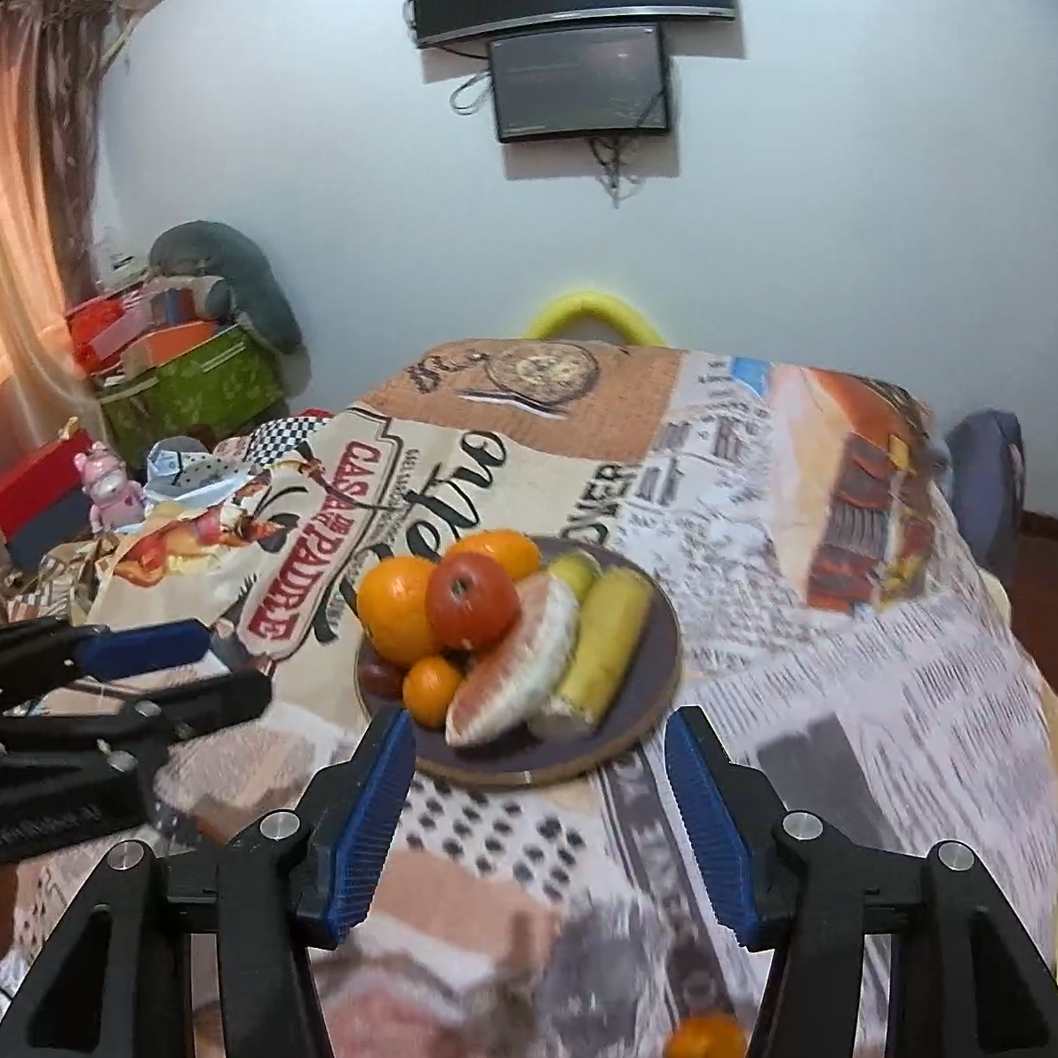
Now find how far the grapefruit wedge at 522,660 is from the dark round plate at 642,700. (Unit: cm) 7.2 cm
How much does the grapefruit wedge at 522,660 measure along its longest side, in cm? 9.6 cm
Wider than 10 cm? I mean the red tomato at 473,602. no
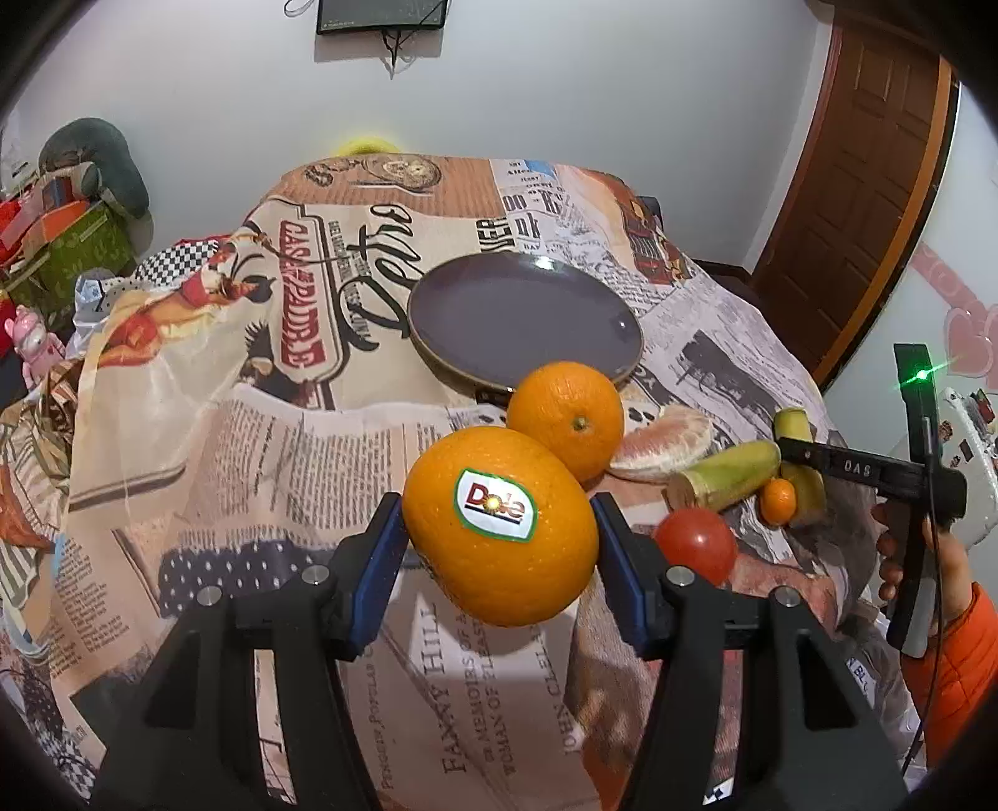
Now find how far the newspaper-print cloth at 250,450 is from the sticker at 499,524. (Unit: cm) 17.2 cm
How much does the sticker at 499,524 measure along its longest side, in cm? 2.0 cm
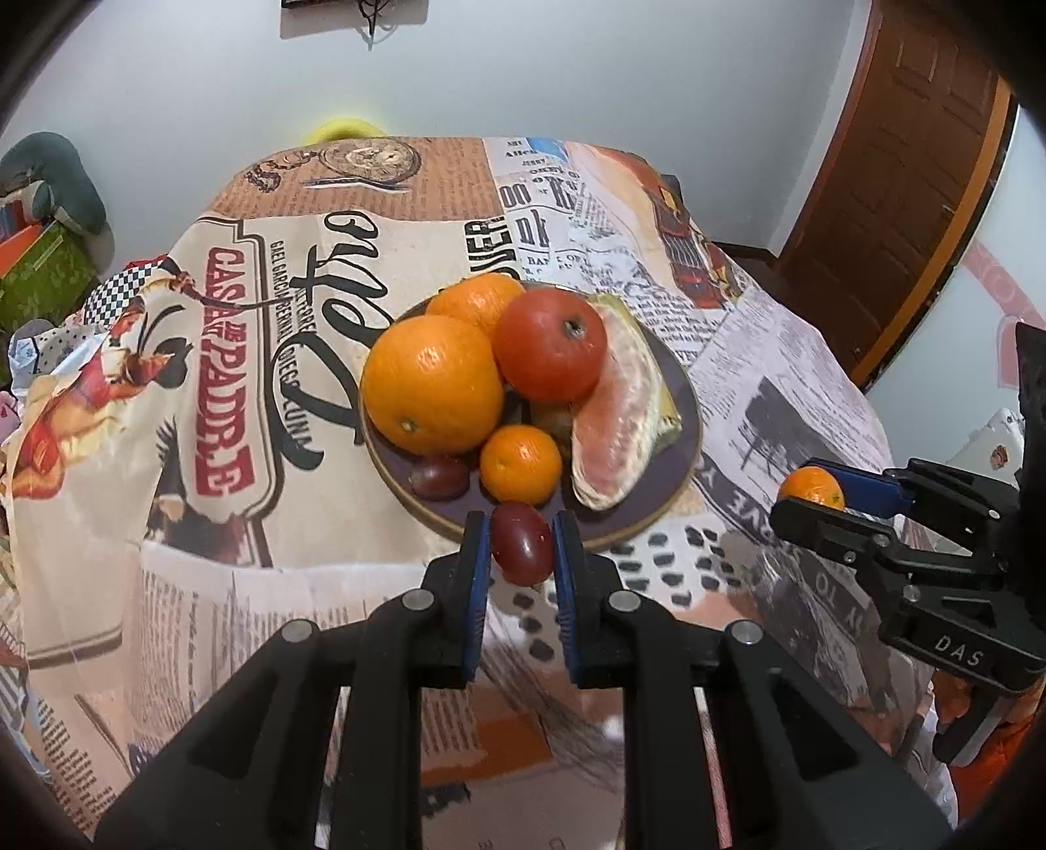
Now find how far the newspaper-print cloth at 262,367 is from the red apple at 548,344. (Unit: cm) 19.3 cm
